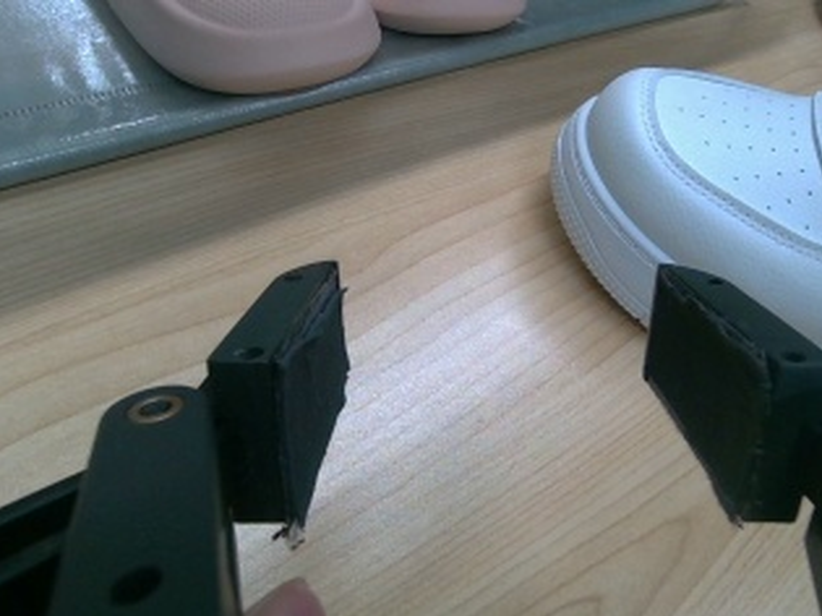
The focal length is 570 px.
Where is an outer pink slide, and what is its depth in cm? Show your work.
Pixel: (241, 45)
Edge pixels: (144, 46), (374, 46)
Apparent span = 374 − 144 = 230 px
Physical span ≈ 8.1 cm
Depth = focal length × physical span / apparent span = 570 × 8.1 / 230 = 20.1 cm
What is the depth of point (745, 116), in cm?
18.6
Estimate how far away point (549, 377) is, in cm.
18.8
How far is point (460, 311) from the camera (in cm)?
19.2
